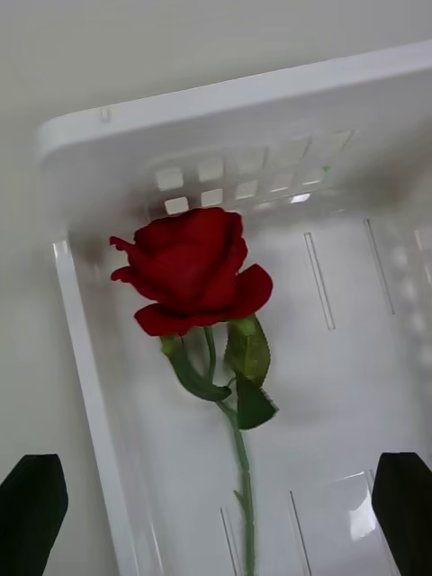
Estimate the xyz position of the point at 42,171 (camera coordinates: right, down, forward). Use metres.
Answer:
(-0.082, -0.057, 0.170)

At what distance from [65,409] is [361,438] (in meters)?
0.218

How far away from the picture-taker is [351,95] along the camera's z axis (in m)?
0.163

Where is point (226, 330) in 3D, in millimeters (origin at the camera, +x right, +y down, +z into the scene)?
(11, 30, 260)

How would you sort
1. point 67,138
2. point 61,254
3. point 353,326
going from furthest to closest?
point 353,326
point 61,254
point 67,138

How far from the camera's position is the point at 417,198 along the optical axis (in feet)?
0.813

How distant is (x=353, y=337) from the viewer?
0.261 m

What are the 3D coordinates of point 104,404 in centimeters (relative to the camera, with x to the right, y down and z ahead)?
(-6.8, 7.3, 22.3)

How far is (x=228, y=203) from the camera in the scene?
255 mm

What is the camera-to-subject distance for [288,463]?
0.251 meters

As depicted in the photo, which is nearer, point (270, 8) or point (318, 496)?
point (318, 496)

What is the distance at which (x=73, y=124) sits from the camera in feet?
0.512

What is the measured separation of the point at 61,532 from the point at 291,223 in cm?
28.2

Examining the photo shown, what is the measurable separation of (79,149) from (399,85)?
151 millimetres

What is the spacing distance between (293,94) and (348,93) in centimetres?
2.8

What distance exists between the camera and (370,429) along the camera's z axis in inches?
10.04

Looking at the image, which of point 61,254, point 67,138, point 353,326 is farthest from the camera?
point 353,326

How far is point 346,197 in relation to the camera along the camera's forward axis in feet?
0.873

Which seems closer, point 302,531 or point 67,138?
point 67,138

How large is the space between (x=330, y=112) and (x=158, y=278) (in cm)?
12.1

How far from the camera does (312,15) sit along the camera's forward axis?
0.955 feet

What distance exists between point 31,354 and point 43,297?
0.043m

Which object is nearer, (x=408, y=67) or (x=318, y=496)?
(x=408, y=67)
